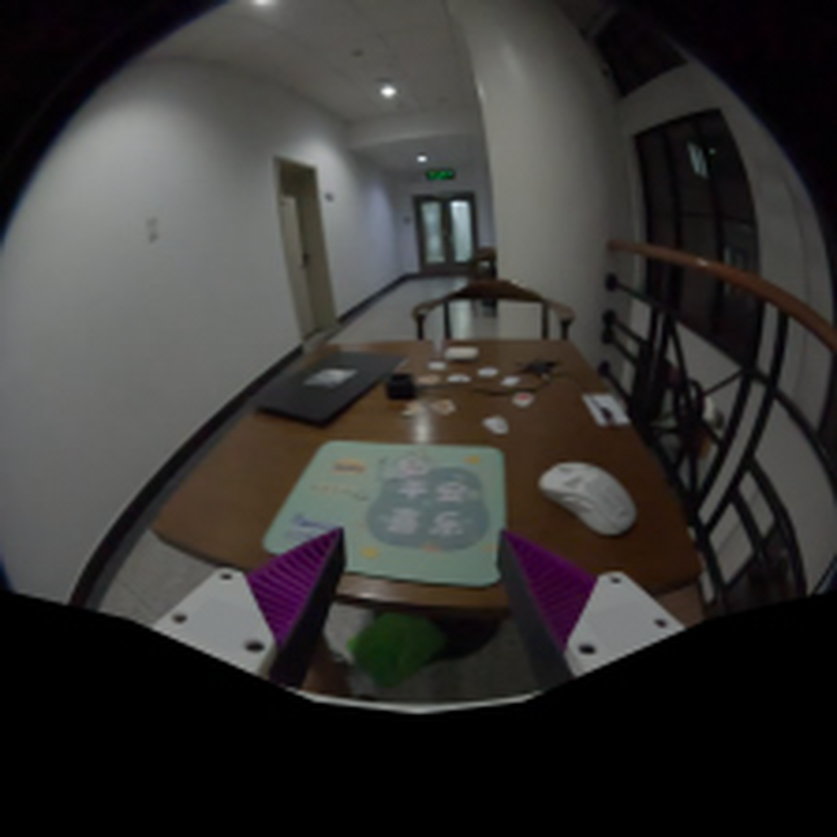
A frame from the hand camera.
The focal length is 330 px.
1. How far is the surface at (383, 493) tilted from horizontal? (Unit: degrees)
About 1 degree.
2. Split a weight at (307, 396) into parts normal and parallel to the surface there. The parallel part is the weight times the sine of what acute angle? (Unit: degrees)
About 1 degree.
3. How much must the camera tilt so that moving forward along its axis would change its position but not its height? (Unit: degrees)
About 31 degrees.
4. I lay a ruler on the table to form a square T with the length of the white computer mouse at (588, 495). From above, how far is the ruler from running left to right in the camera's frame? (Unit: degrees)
About 34 degrees.
